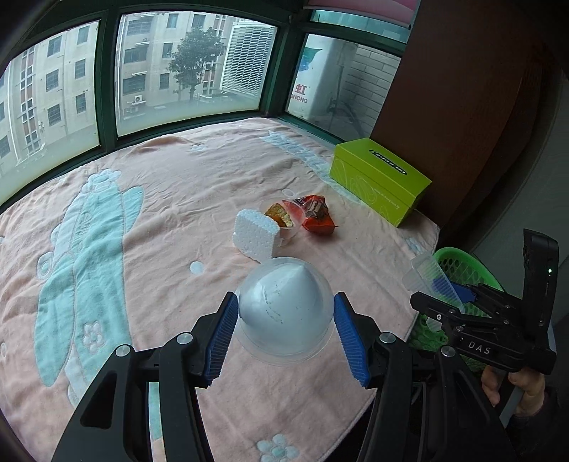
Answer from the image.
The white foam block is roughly 6 cm across.
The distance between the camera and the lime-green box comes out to 42 cm.
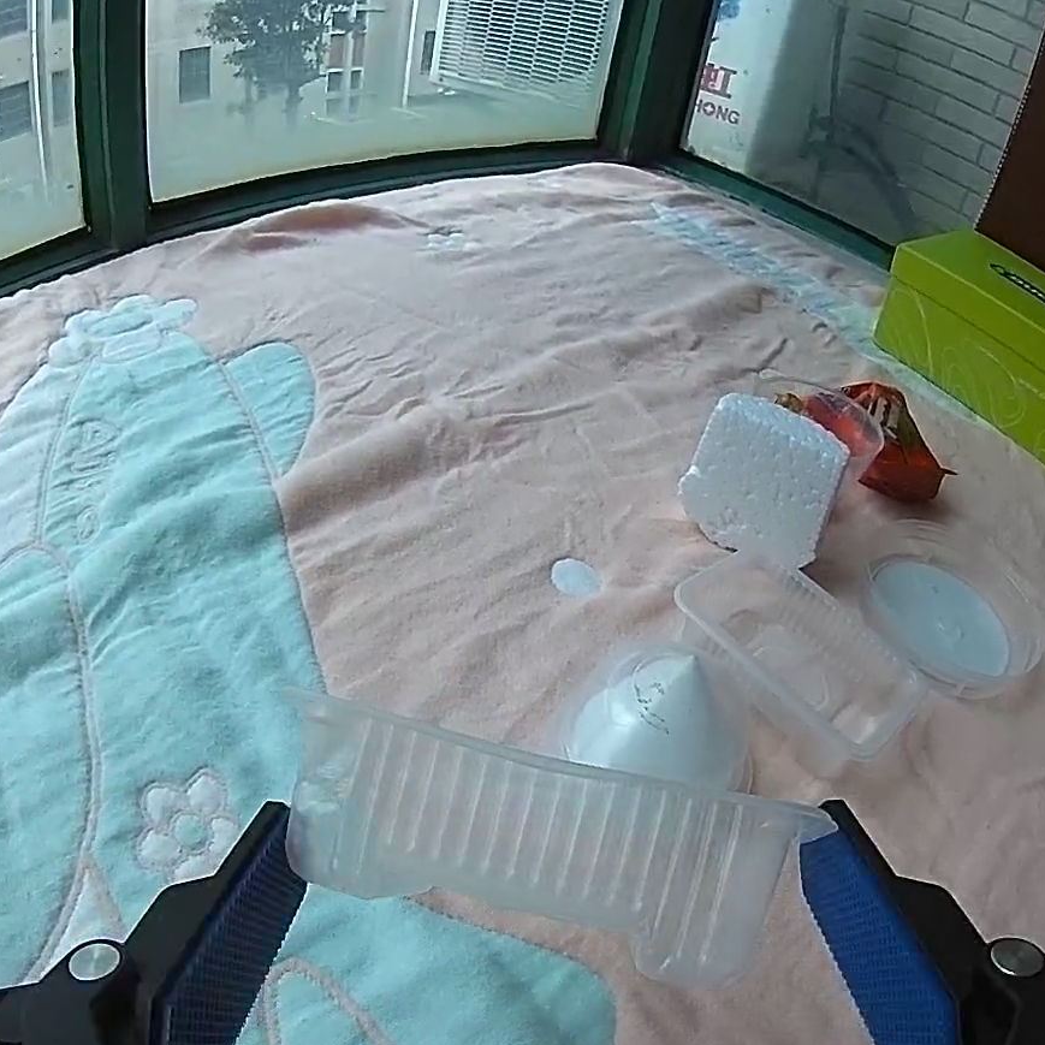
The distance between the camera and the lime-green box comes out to 42 cm.
